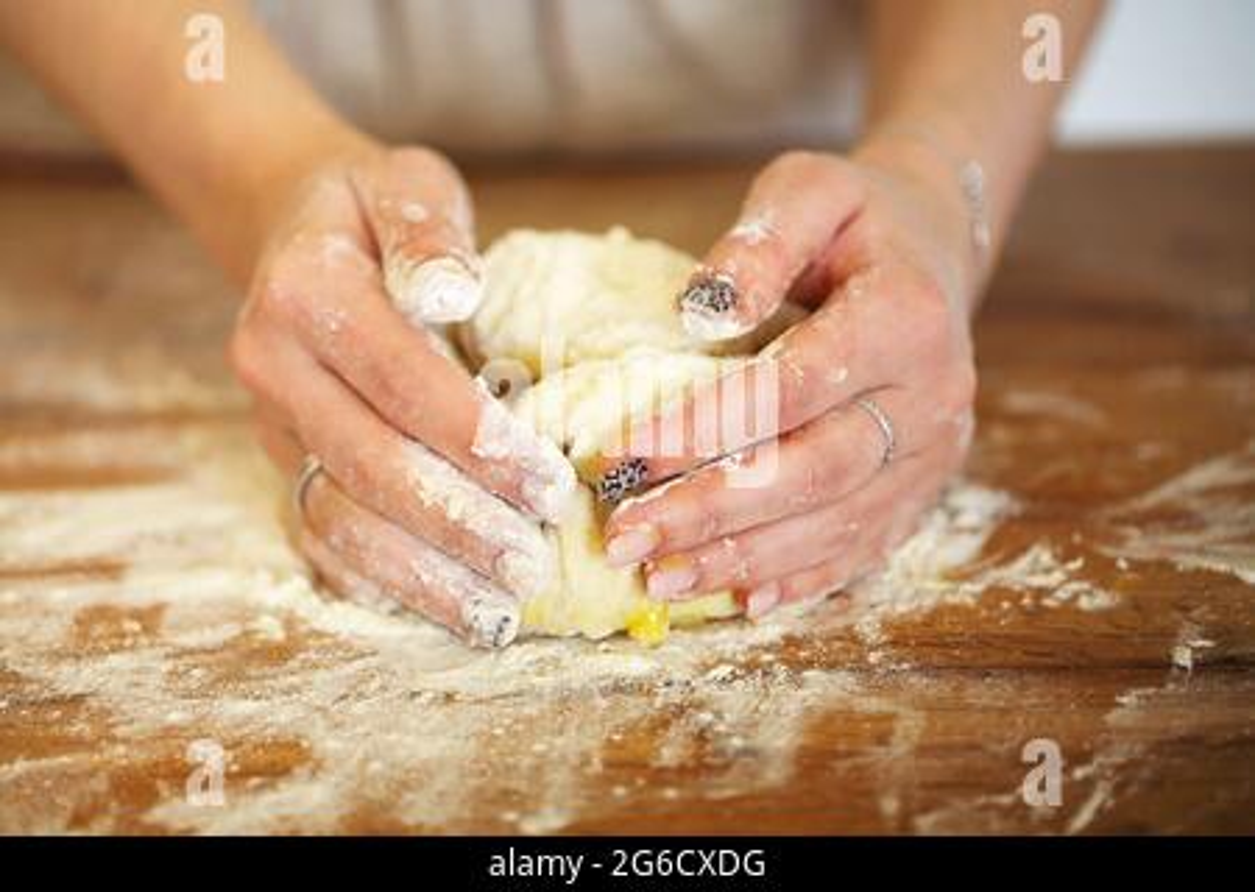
Q: distance between the surface at (216, 140) and the dough ball at (598, 394), in mm? 165 millimeters
Estimate the depth separation of the surface at (216, 140) relative to the dough ball at (598, 394). [mm] 91 millimeters
Let me know whether the surface at (832, 639) is farther from the camera than 800 millimeters. True or false? false
Give me the depth of the surface at (1022, 486). [mm] 643 millimeters
How far does the camera sit from the surface at (101, 653), in mm? 566 millimeters
